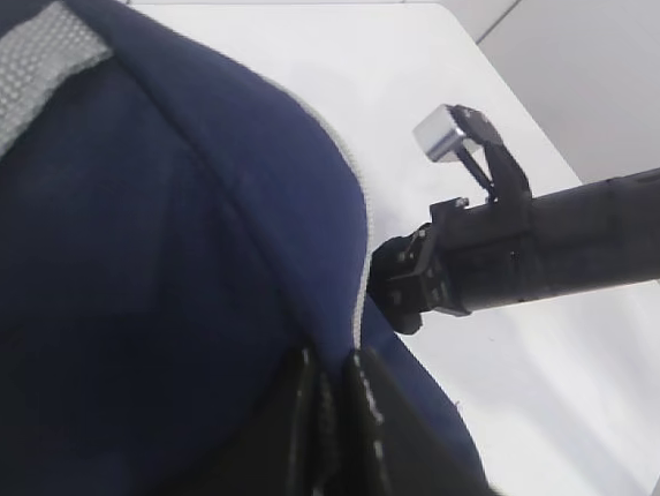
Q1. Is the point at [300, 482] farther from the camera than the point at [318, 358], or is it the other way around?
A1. The point at [318, 358].

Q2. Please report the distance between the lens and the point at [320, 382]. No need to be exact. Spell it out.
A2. One hundred two millimetres.

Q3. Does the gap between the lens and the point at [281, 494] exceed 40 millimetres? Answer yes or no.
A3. Yes.

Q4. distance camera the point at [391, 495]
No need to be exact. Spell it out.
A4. Sixty-nine millimetres.

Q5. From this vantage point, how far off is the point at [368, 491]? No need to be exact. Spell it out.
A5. Seventy-four millimetres.

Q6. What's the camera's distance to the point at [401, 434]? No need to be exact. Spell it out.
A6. Eighty-four millimetres.

